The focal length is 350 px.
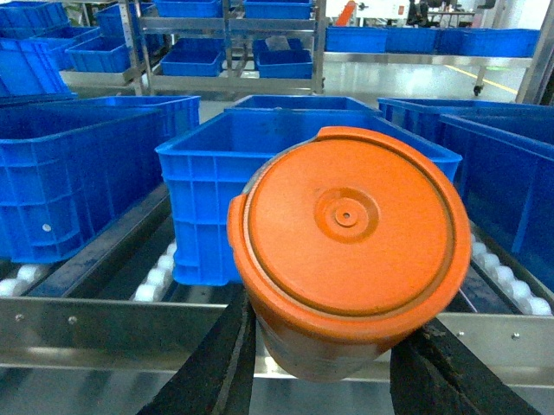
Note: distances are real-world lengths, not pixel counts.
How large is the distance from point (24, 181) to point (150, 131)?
0.345 metres

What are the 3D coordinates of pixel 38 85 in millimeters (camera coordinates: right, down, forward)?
(-730, -389, 1031)

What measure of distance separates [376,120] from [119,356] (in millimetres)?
602

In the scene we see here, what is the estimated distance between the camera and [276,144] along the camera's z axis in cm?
76.4

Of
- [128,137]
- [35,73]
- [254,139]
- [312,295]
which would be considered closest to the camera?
[312,295]

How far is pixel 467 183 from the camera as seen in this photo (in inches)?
25.02

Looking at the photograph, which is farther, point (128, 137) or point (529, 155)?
point (128, 137)

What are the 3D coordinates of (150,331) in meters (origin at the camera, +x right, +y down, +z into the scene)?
(-0.141, 0.123, 0.366)

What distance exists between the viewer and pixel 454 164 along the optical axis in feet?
1.170

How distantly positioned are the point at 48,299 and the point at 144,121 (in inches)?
16.92

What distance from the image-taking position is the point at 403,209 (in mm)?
66

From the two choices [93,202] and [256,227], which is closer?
[256,227]

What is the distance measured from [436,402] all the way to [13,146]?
470mm

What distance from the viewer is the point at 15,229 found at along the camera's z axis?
0.429 meters

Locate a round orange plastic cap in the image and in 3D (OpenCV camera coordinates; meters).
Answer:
(346,243), at (0.012, 0.005, 0.064)

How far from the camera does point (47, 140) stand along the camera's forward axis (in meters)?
0.401

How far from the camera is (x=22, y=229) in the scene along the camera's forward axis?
1.410 feet

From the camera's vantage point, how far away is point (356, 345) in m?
0.065
